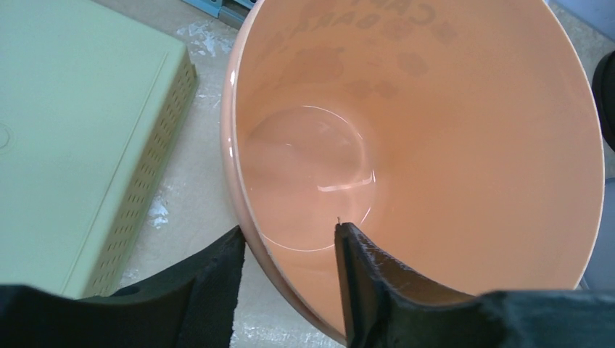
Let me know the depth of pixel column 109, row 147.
Close to 25 cm.

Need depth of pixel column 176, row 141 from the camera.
That's 34 cm.

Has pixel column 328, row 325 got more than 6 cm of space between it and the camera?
yep

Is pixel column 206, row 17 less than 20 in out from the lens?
yep

